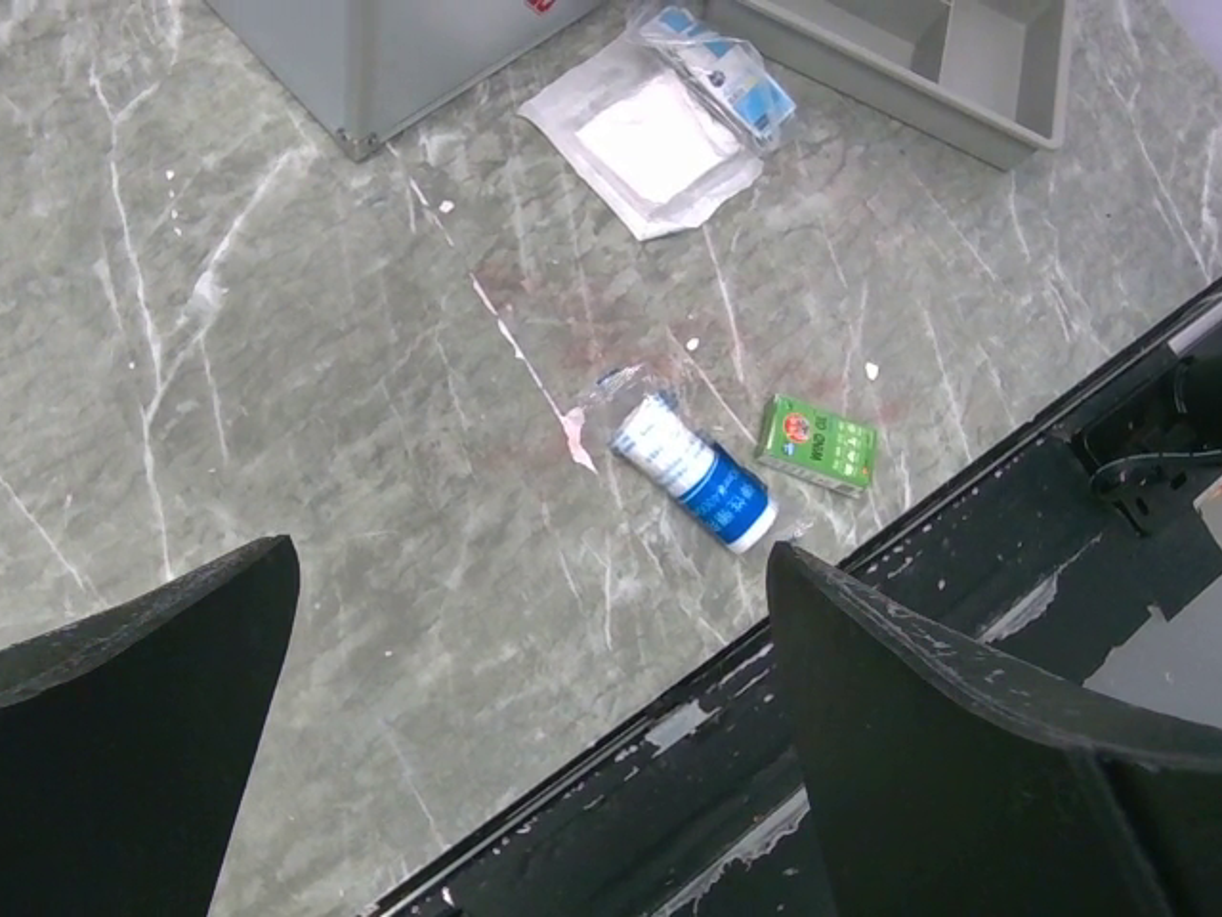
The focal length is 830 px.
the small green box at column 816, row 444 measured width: 37 millimeters.
